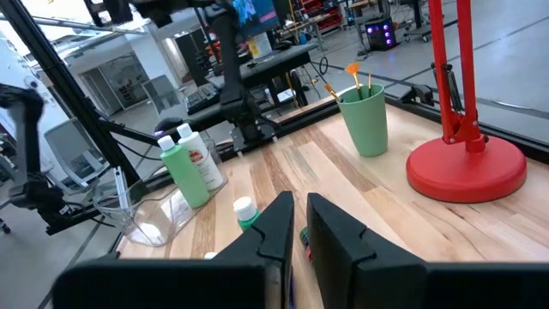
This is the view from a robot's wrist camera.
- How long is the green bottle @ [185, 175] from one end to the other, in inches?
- It measures roughly 6.6 inches.
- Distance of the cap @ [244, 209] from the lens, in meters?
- Around 0.378 meters.
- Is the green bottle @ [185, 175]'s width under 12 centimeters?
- yes
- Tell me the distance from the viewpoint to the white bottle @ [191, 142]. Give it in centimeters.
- Looks like 59.9 centimeters.
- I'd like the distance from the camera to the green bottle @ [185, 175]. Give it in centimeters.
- I'd estimate 58.6 centimeters.
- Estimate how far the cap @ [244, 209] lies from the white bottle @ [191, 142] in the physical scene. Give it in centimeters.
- Approximately 28.0 centimeters.
